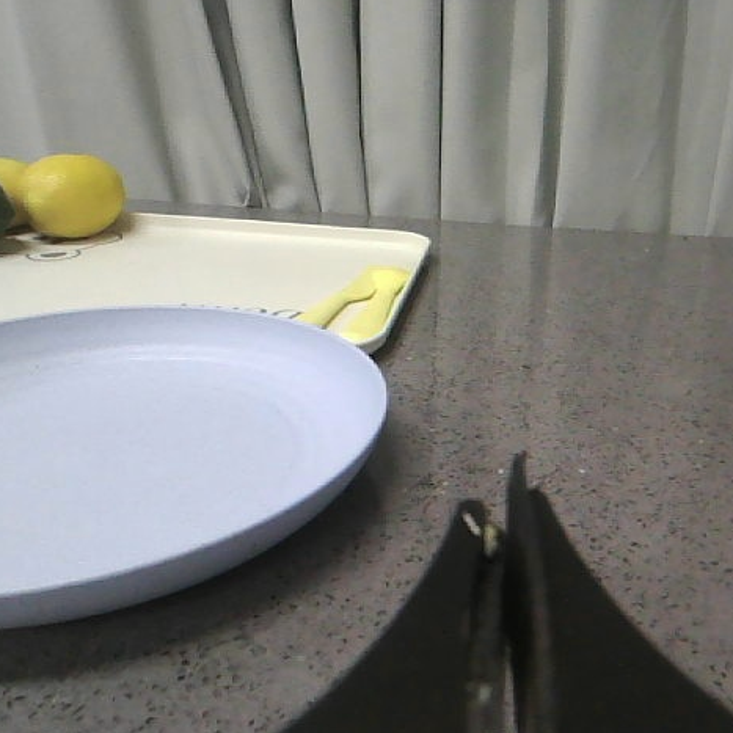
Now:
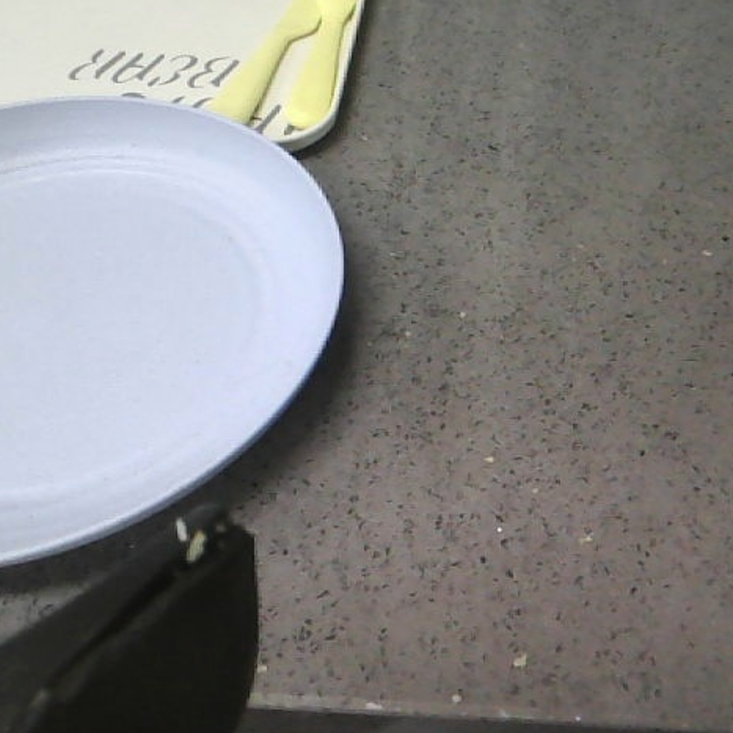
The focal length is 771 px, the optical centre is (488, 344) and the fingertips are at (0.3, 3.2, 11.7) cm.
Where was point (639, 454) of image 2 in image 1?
[700, 585]
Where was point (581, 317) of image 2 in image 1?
[622, 478]
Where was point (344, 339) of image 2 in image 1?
[380, 486]
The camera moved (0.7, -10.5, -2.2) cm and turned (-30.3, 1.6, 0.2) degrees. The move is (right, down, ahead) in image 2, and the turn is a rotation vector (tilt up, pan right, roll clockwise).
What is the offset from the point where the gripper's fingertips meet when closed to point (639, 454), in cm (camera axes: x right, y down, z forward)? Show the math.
In image 1: (700, 585)
Lens distortion: small
Without the rotation = (700, 585) rotated by (30.3, -1.6, -0.2) degrees = (673, 166)
Parallax in y = 166 - 454 = -288 px
Pixels from centre = 166 - 344 = -178 px
Depth = (focal length * move down - pixels from centre * move ahead) / parallax = (771 * (-10.5) - (-178) * (-2.2)) / (-288) = (-8095.5 - 391.6) / (-288) = -8487.1 / (-288) = 29.5 cm
Right of the camera = (x - centre x) * depth / focal length = (639 - 488) * 29.5 / 771 = 5.8 cm
Down from the camera = (y - centre y) * depth / focal length = (454 - 344) * 29.5 / 771 = 4.2 cm
Offset = (right, down, depth) - fingertips = (5.8, 4.2, 29.5) - (0.3, 3.2, 11.7) = (5.5, 1.0, 17.8) cm
Between the fingers? no
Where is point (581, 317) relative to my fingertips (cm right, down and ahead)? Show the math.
In image 1: (622, 478)
Lens distortion: small
Without the rotation = (622, 478) rotated by (30.3, -1.6, -0.2) degrees = (605, 56)
Parallax in y = 56 - 317 = -261 px
Pixels from centre = 56 - 344 = -288 px
Depth = (focal length * move down - pixels from centre * move ahead) / parallax = (771 * (-10.5) - (-288) * (-2.2)) / (-261) = (-8095.5 - 633.6) / (-261) = -8729.1 / (-261) = 33.4 cm
Right of the camera = (x - centre x) * depth / focal length = (581 - 488) * 33.4 / 771 = 4.0 cm
Down from the camera = (y - centre y) * depth / focal length = (317 - 344) * 33.4 / 771 = -1.2 cm
Offset = (right, down, depth) - fingertips = (4.0, -1.2, 33.4) - (0.3, 3.2, 11.7) = (3.7, -4.4, 21.7) cm
Between the fingers? no
